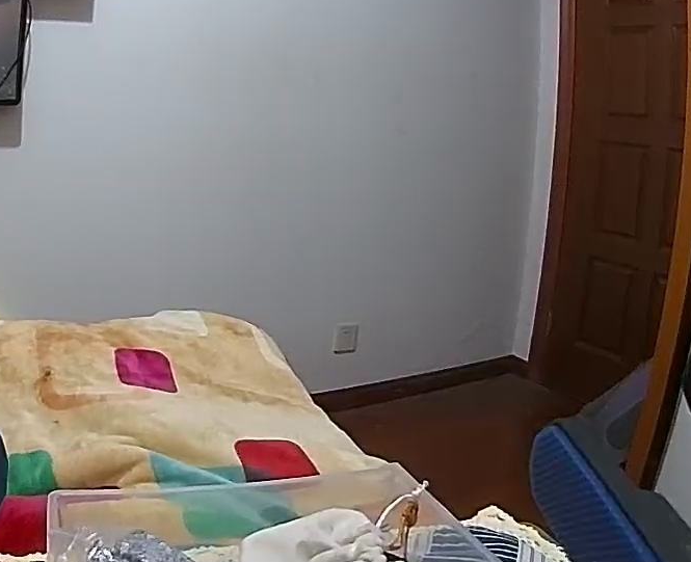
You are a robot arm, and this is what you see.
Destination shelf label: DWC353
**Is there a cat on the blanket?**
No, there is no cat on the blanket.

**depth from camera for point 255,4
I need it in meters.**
1.7 metres

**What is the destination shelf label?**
The destination shelf label is DWC353.

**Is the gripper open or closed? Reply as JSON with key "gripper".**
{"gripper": "open"}

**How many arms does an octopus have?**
An octopus has eight arms.

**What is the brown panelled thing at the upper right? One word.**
Door

